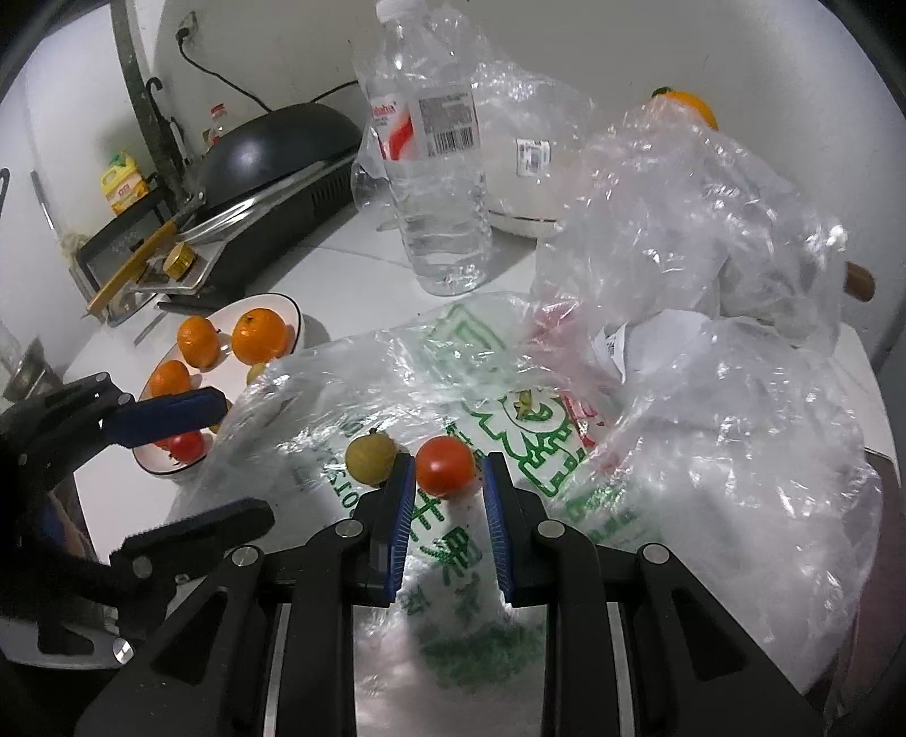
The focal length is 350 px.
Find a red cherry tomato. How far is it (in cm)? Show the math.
Position in the image: (445, 464)
Opposite edges: (441, 436), (448, 495)
Apparent span = sqrt((448 - 441)**2 + (495 - 436)**2) = 59 px
True span ~ 2.7 cm
Distance from the camera = focal length * true span / apparent span = 350 * 2.7 / 59 = 16.0 cm
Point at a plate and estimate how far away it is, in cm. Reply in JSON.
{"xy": [227, 375], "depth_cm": 24.4}
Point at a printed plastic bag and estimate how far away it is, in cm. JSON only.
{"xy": [680, 218], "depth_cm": 11.0}
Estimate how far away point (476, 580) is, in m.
0.13
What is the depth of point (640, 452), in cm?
13.1
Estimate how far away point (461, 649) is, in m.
0.11
